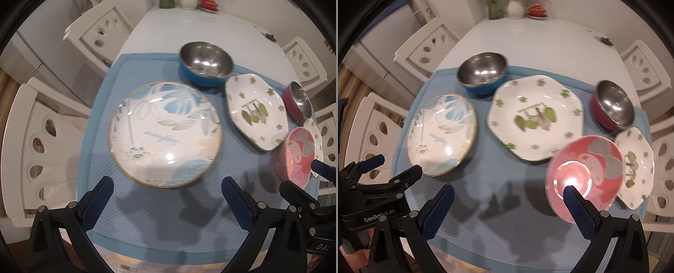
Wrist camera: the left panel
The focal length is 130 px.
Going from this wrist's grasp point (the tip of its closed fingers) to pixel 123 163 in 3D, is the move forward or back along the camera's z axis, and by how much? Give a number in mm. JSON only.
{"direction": "forward", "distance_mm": 84}

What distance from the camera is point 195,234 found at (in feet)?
0.673

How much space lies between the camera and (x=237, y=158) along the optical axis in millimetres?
240

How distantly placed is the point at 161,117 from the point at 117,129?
0.294ft

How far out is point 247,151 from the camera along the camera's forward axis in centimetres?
24.2

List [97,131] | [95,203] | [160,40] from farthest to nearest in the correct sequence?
[160,40], [97,131], [95,203]

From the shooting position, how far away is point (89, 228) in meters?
0.061

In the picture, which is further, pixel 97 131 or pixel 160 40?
pixel 160 40

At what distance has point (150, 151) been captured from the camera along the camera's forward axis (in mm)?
237

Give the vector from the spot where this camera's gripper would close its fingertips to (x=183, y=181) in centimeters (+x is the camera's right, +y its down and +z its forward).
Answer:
(2.8, 3.1, 6.7)

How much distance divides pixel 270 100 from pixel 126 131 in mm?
355

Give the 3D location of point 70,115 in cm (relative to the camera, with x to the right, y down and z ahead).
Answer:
(-26.5, -7.0, 27.9)

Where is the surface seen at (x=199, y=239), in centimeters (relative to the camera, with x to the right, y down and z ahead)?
(7.0, 20.7, 20.2)

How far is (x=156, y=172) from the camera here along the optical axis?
21.7 cm

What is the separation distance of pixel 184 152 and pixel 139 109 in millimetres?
122

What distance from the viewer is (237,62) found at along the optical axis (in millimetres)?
304

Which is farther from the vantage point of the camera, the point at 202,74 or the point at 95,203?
the point at 202,74

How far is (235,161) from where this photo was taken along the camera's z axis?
239mm

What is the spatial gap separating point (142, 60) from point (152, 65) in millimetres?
37

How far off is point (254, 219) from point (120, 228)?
25.8 centimetres

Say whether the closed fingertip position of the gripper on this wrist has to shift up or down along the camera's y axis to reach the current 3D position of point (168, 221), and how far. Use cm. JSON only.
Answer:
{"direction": "down", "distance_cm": 12.3}

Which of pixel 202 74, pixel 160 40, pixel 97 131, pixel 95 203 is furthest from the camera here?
pixel 160 40

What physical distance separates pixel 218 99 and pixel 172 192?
22.7cm

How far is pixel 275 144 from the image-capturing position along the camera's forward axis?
20.1 cm

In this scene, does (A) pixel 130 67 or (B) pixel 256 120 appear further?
(A) pixel 130 67

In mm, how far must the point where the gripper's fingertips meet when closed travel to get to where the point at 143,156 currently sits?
111

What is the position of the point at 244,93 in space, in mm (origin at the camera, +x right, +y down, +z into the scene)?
(189, -113, 253)
